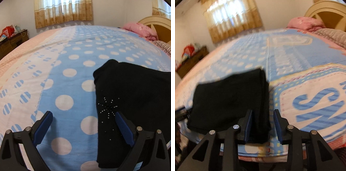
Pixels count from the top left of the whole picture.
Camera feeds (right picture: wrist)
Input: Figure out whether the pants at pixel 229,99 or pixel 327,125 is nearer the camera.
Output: Pixel 327,125.
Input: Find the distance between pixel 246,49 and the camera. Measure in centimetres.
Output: Approx. 51.7 centimetres.
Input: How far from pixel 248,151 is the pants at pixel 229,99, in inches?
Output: Approx. 4.4 inches.
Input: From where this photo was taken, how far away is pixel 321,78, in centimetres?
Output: Approx. 14.8 centimetres.
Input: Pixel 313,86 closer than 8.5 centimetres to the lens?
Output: No.
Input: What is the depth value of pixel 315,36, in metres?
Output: Approx. 0.494 metres.
